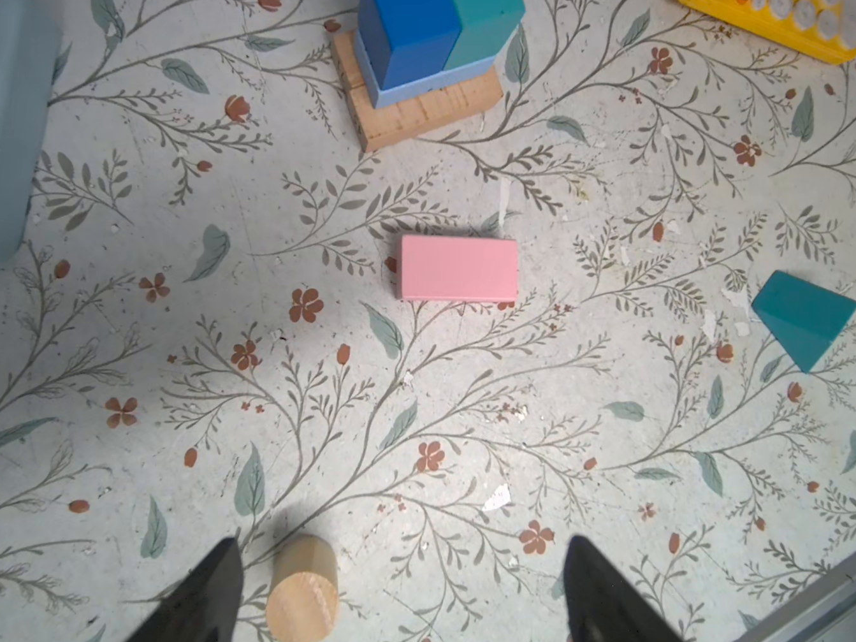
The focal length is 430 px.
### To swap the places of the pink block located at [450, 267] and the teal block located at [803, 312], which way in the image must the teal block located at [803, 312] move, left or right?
left

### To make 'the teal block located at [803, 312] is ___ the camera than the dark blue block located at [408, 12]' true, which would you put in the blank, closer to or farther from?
farther from

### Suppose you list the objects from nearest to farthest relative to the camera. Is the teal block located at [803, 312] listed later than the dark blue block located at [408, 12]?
yes

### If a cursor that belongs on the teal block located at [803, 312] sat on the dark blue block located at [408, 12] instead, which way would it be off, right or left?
left

